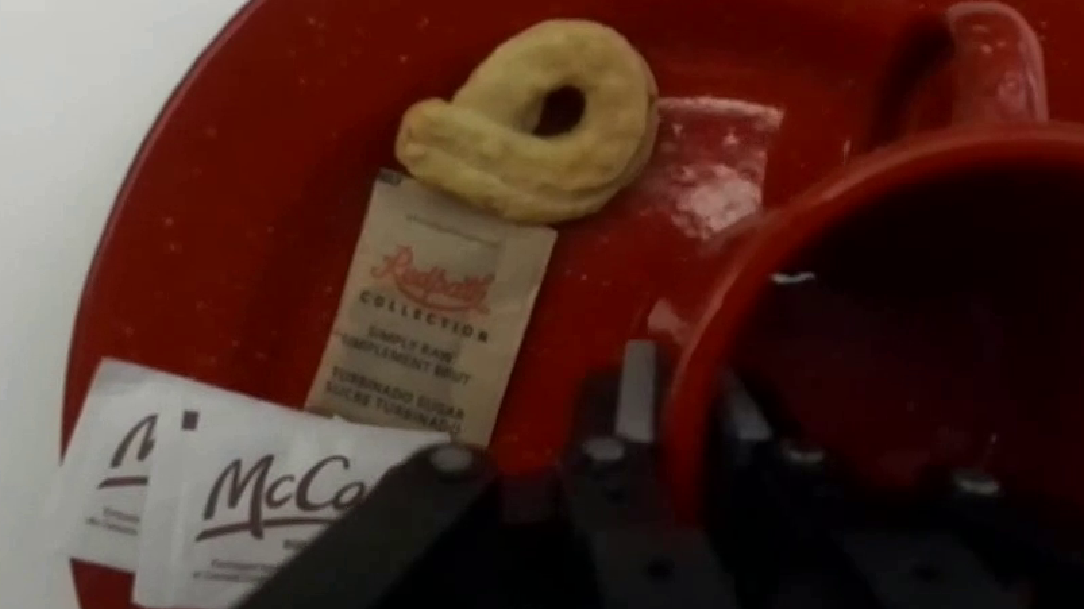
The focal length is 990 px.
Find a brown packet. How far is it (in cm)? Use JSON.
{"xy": [450, 266], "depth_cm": 22.2}
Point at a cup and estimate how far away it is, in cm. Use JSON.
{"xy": [1025, 307], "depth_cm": 19.1}
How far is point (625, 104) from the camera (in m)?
0.211
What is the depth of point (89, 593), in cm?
21.5
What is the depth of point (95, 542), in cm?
21.1
